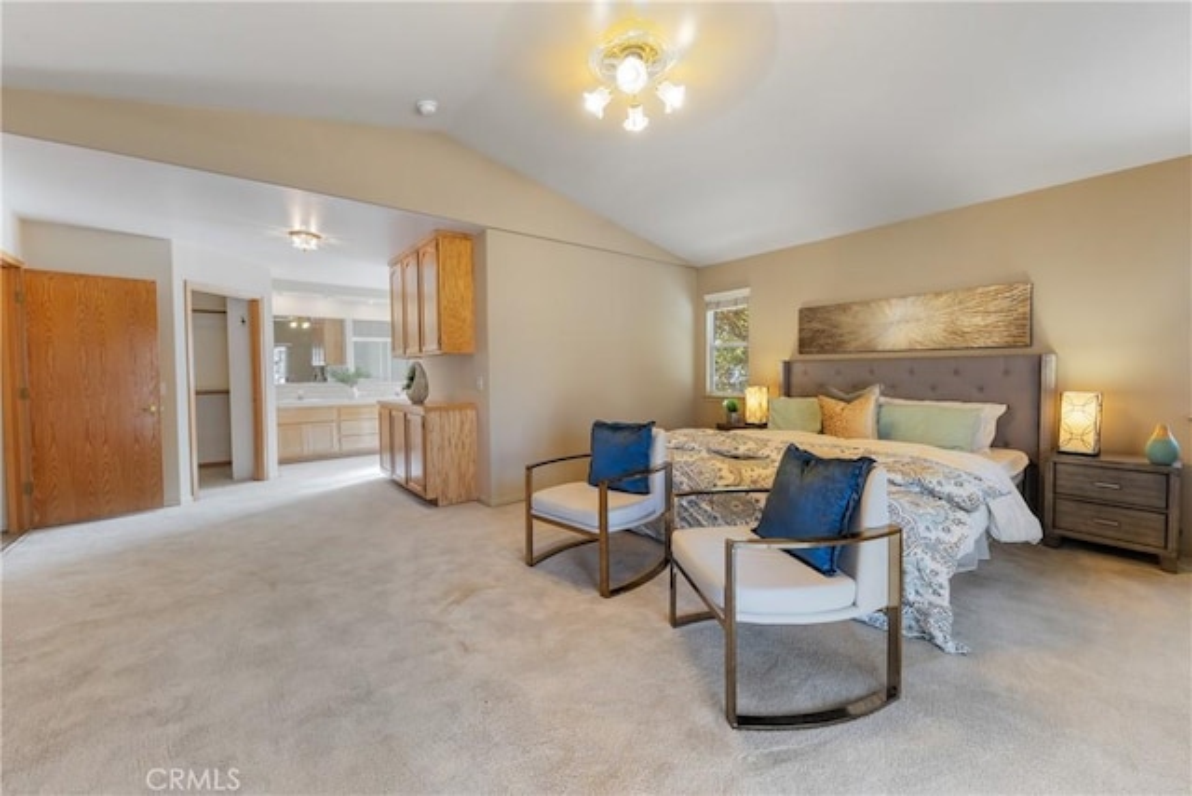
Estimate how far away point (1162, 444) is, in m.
3.000
